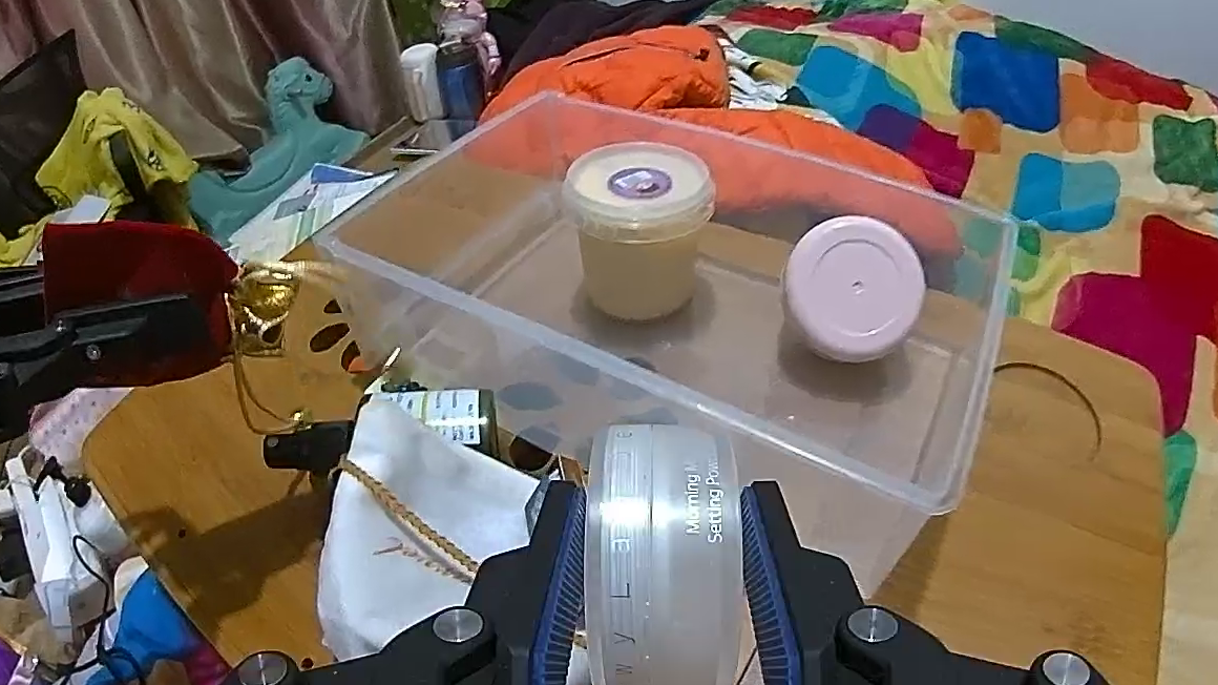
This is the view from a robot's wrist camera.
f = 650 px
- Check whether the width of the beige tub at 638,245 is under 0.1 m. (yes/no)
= yes
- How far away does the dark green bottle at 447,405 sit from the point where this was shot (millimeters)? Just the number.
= 224
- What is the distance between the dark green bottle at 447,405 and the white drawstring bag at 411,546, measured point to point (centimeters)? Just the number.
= 7.0
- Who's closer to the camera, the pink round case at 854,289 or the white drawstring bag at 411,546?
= white drawstring bag
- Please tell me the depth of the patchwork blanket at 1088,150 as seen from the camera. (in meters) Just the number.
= 0.600
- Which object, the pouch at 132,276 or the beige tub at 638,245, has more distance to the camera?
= beige tub
